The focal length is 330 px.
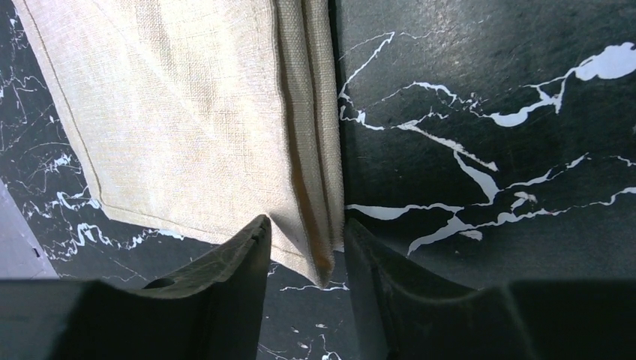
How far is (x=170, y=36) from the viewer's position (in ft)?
0.499

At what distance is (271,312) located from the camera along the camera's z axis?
213 millimetres

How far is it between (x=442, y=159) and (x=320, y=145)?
4.8 centimetres

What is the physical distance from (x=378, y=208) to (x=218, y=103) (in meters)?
0.090

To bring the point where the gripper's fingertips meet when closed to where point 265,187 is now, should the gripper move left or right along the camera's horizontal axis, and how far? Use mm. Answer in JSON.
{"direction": "left", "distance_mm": 21}

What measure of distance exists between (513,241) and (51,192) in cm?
42.7

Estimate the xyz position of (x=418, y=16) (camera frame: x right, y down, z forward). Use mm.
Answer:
(35, -54, 105)

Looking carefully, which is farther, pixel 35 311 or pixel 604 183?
pixel 604 183

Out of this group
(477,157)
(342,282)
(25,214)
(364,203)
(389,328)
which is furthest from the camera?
(25,214)

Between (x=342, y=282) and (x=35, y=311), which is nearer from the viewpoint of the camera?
(x=35, y=311)

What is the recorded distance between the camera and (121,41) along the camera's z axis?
17.9cm

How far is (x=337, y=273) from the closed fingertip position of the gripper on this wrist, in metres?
0.037

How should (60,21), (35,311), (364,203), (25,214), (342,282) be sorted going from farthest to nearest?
(25,214) > (60,21) > (342,282) > (364,203) > (35,311)

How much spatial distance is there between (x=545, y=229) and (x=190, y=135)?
0.167m

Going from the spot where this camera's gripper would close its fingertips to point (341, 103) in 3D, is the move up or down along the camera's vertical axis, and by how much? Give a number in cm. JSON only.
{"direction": "up", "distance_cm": 5.0}

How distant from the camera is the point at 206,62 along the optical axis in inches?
5.87

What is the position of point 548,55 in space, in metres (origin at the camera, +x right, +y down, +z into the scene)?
(0.068, -0.037, 0.091)

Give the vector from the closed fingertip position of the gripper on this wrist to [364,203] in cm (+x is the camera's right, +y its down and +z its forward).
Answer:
(2.5, -0.9, -0.7)

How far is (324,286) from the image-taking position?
6.53 inches

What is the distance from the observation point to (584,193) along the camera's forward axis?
99 mm

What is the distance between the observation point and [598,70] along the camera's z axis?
0.087 m

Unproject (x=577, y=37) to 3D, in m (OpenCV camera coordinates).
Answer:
(0.072, -0.039, 0.087)

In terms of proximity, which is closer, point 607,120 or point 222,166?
point 607,120

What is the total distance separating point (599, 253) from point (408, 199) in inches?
2.46

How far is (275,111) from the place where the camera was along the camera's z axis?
136mm

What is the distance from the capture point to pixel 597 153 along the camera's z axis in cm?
9.4
